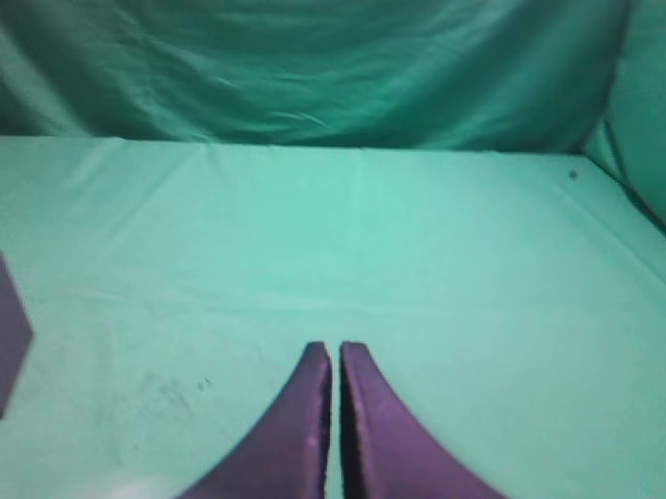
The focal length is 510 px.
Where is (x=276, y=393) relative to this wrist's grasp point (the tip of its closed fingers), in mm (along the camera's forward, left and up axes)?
(215, 38, -82)

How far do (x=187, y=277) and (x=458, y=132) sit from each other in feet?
1.396

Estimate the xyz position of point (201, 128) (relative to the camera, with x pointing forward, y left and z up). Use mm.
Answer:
(734, 192, 147)

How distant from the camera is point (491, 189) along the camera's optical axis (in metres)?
0.598

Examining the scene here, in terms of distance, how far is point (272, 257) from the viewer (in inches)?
18.84

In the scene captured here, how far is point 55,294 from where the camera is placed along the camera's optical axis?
1.421ft

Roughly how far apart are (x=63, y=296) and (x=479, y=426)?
0.341 meters

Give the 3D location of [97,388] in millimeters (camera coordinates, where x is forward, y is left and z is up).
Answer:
(342, 158, -105)

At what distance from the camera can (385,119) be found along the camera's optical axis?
0.699m

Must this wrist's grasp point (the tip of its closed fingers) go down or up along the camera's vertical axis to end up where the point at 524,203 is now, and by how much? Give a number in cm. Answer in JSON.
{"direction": "up", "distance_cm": 5.6}

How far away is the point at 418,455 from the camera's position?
72 mm

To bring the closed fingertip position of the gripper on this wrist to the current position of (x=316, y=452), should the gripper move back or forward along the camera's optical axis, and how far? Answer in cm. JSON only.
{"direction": "back", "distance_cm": 4.8}

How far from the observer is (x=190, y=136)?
0.743 meters

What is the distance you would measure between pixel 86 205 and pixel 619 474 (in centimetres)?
55.1

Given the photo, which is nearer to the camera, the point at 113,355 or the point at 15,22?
the point at 113,355

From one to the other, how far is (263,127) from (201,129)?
0.092 meters

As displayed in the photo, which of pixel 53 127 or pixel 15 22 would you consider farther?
pixel 53 127

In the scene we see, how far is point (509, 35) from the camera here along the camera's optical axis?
622 millimetres

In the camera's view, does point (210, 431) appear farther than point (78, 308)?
No

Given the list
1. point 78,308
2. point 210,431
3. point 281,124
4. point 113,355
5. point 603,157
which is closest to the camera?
point 210,431

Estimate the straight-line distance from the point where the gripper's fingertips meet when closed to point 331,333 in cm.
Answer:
27.1

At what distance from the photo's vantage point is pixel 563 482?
28.1cm

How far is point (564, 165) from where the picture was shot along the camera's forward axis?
0.654 m

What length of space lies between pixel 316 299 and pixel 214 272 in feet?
0.331

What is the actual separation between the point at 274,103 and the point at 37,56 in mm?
324

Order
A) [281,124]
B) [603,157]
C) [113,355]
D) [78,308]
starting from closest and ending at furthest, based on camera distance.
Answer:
[113,355], [78,308], [603,157], [281,124]

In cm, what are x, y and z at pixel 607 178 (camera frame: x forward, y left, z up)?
(62.0, -32.7, 6.3)
